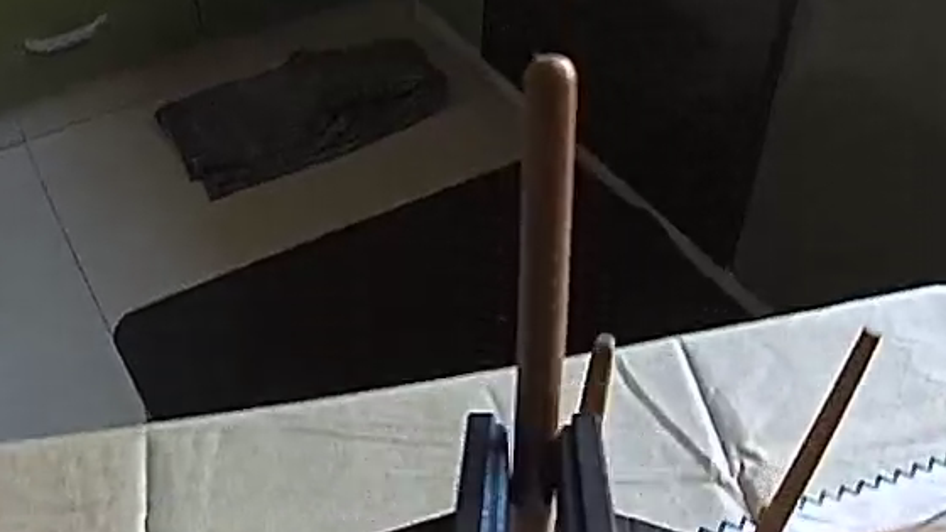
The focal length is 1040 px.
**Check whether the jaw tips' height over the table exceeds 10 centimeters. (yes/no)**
yes

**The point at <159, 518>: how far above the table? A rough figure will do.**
0 centimeters

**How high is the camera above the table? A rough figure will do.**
36 centimeters

